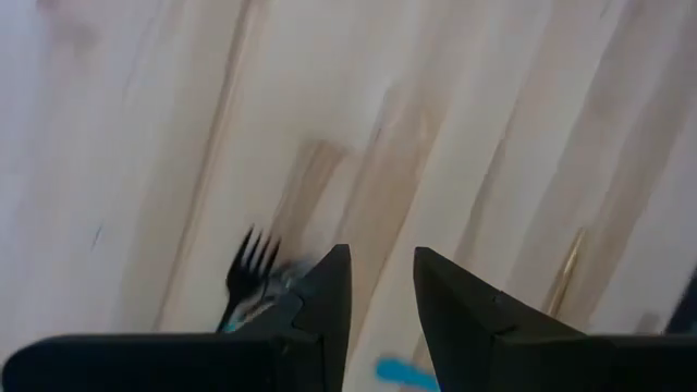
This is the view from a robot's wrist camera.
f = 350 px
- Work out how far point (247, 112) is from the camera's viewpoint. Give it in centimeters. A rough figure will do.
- 23 cm
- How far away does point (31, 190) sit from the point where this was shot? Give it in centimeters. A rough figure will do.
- 23 cm
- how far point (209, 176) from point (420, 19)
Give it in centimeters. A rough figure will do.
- 17 cm
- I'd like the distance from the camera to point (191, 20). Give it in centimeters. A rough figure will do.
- 22 cm
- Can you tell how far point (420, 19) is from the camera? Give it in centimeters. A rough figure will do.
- 23 cm
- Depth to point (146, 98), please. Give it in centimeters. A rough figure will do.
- 23 cm
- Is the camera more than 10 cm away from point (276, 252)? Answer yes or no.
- yes
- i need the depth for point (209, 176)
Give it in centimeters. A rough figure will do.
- 24 cm
